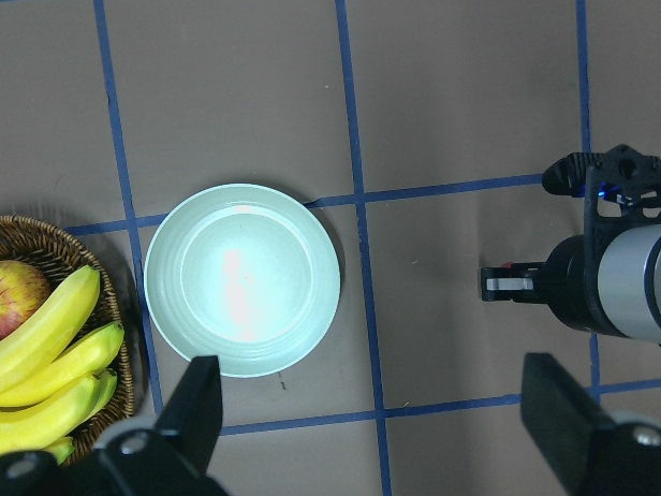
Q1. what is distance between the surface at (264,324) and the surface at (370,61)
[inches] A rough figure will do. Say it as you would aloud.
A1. Eleven inches

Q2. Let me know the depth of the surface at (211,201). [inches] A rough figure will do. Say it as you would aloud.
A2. Twenty inches

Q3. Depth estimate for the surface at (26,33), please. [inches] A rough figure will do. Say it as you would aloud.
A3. Twenty inches

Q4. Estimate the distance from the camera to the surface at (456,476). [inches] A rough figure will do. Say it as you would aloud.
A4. Twenty-two inches

